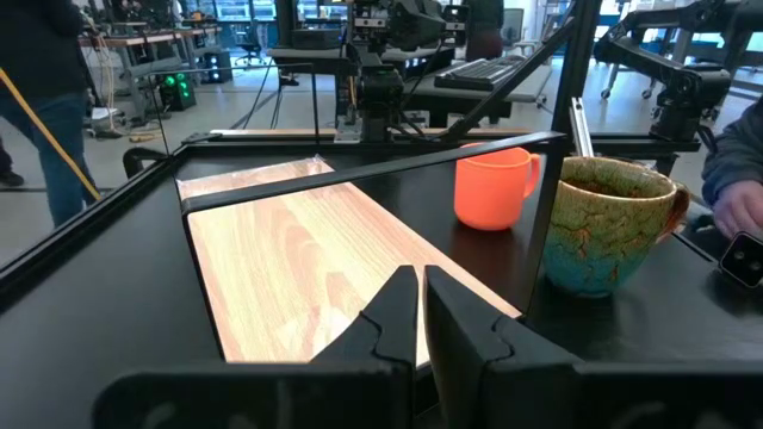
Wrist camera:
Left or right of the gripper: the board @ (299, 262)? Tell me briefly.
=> Left, judging by the image.
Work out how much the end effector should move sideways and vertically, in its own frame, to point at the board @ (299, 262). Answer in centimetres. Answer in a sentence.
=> Move 8.8 cm left and 10.2 cm down.
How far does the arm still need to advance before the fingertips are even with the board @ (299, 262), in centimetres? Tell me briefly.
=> 22.0 cm along the approach axis.
